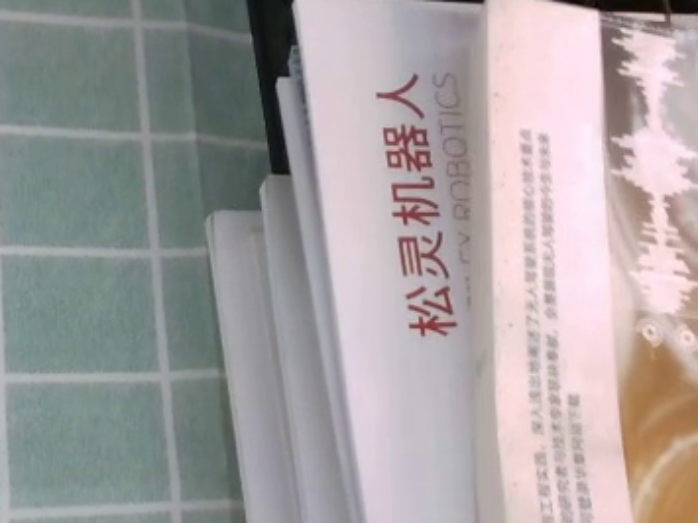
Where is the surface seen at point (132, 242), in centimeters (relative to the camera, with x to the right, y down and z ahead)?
(-7.0, -0.6, 38.4)

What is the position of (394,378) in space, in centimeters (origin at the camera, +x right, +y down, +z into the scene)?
(1.0, 2.7, 27.3)

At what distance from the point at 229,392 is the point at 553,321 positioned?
0.416ft

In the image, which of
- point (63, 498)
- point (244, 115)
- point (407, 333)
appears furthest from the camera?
point (244, 115)

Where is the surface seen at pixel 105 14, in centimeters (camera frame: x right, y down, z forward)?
(-8.4, -8.5, 41.7)

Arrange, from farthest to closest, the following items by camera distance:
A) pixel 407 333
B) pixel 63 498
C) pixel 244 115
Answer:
pixel 244 115 > pixel 63 498 > pixel 407 333

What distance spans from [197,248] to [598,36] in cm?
14.6

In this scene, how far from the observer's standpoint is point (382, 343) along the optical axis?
275 mm

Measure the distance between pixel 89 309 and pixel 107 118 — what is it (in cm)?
7.0

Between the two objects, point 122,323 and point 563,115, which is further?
point 122,323

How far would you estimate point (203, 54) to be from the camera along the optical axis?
1.393 ft

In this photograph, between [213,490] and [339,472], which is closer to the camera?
[339,472]

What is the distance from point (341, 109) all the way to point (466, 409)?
0.264ft

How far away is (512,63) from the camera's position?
12.17 inches

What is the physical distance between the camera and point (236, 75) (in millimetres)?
426

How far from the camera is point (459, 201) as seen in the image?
29.7 centimetres

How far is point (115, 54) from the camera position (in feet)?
1.35

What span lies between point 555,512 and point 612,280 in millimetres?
63

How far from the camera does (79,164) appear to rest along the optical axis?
39.0 centimetres

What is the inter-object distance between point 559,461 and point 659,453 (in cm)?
2.6

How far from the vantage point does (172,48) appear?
42.1 cm

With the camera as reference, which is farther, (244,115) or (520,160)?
(244,115)

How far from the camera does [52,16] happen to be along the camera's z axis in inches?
16.11
